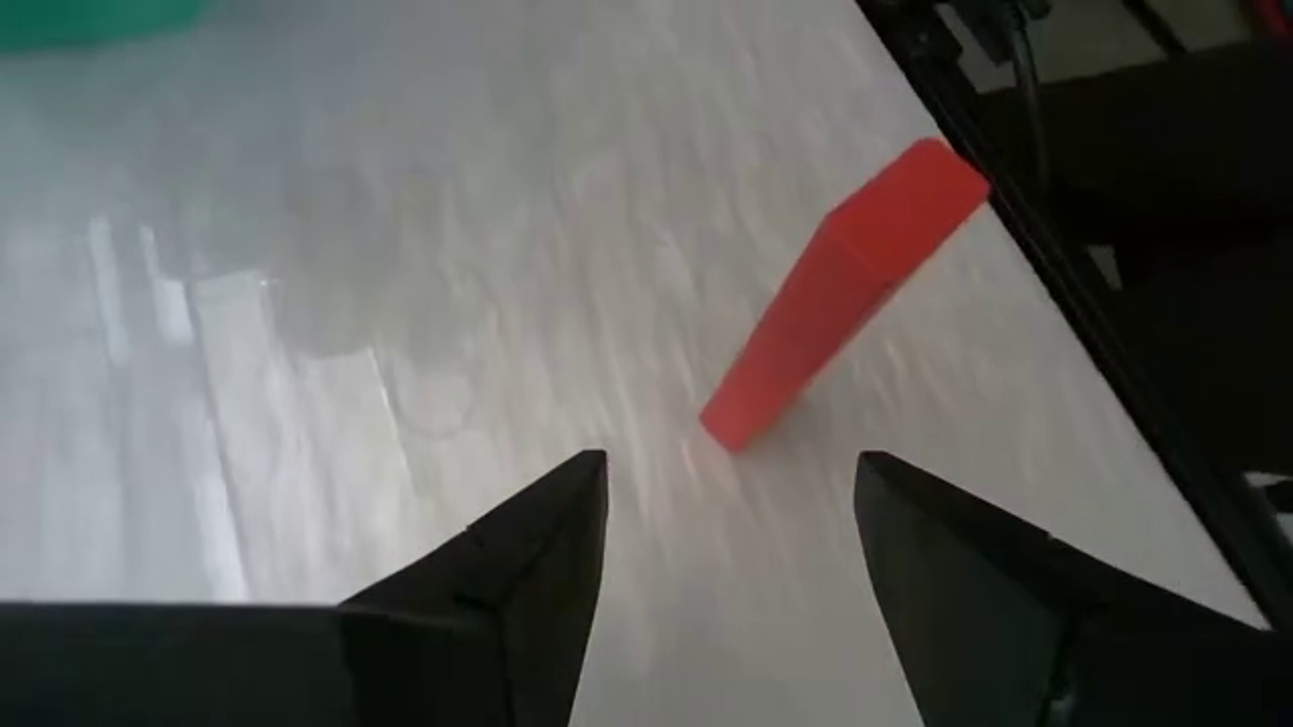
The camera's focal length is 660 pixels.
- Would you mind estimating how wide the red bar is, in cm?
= 1.4
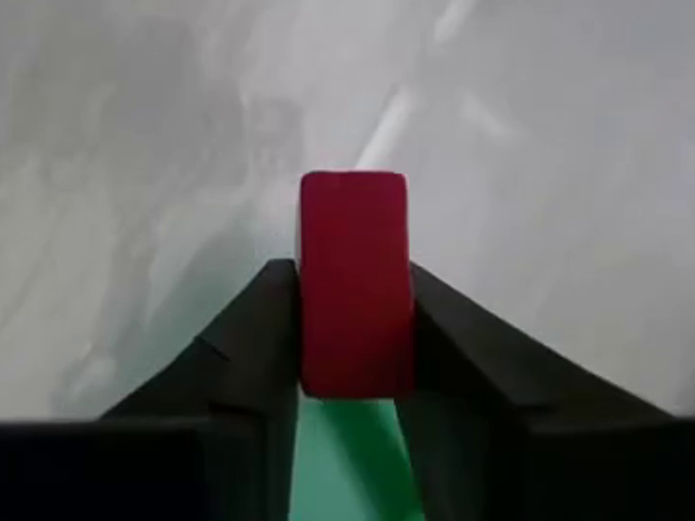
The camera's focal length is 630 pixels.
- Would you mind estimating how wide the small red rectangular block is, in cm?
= 1.5
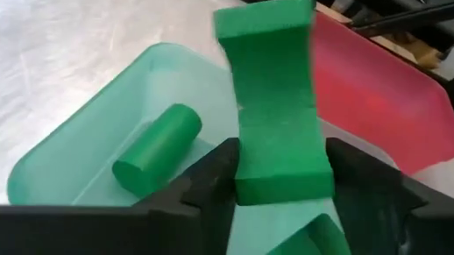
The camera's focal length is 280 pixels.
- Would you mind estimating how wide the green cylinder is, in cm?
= 3.1
